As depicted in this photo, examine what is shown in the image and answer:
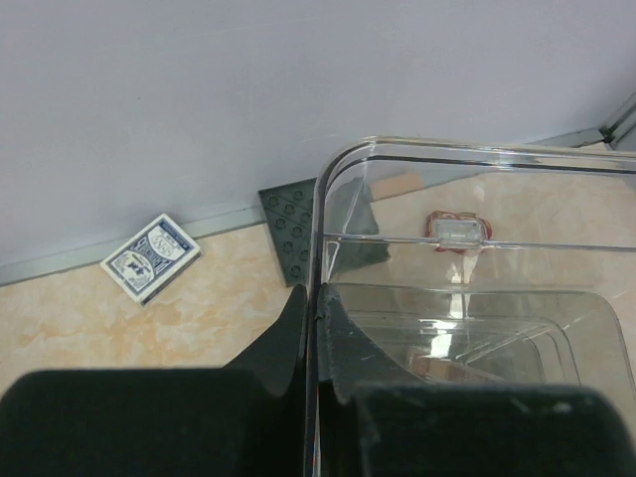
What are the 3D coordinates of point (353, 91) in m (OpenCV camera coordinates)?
(0.035, -0.146, 0.426)

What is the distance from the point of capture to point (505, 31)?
419 mm

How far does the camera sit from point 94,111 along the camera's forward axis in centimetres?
34.9

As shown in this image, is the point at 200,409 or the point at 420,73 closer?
the point at 200,409

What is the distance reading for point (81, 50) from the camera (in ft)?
0.98

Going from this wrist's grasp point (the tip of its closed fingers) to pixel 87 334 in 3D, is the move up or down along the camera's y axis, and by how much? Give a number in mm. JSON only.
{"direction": "down", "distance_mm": 82}

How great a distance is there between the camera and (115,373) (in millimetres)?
34

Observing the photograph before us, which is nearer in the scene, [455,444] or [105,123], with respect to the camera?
[455,444]

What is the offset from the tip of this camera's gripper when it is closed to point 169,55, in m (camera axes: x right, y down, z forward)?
(-0.113, -0.160, 0.177)

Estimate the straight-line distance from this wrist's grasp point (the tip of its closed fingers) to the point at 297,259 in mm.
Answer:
345

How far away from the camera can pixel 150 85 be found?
34.4 cm

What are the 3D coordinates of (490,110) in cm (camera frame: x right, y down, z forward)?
(21.4, -15.8, 53.1)

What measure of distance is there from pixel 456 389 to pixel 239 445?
1.7 cm

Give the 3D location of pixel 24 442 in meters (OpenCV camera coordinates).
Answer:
(-0.021, 0.015, 0.030)

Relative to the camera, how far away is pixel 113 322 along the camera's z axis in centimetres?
45.5

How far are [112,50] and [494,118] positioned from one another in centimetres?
45.0

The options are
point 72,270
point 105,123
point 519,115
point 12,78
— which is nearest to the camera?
point 12,78

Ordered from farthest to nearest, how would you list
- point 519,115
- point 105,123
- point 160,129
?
point 519,115, point 160,129, point 105,123

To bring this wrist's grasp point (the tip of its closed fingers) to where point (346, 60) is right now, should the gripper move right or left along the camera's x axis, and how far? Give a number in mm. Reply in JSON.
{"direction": "right", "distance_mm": 27}

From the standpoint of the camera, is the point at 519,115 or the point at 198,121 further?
the point at 519,115

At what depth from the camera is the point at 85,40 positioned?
295mm

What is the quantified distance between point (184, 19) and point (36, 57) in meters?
0.10

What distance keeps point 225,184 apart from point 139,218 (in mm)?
107

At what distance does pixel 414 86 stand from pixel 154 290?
0.35 m

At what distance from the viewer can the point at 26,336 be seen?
17.38 inches

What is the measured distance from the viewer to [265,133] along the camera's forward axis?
442 millimetres

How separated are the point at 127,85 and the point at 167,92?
0.03m
